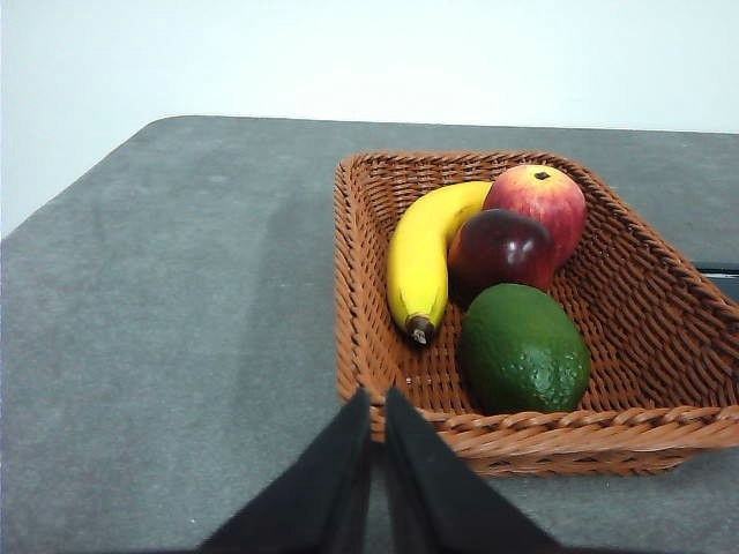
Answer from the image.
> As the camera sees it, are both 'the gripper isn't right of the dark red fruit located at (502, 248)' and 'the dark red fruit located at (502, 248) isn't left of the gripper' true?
Yes.
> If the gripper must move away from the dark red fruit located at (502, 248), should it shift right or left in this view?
Left.
